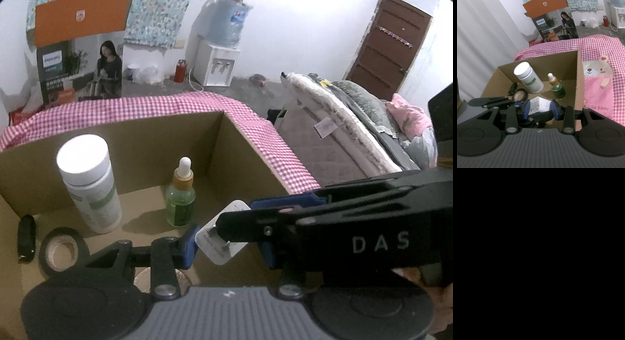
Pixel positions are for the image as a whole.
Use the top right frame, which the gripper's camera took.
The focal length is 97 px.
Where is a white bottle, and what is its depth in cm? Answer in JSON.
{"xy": [528, 80], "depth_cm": 28.9}
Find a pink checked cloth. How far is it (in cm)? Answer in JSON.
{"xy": [603, 51], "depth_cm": 30.0}
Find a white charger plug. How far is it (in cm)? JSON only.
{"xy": [540, 105], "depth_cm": 16.2}
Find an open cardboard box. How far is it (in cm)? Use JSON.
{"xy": [579, 77], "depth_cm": 18.1}
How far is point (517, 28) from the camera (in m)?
1.26
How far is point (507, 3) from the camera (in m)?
1.02
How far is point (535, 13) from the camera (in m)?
0.88
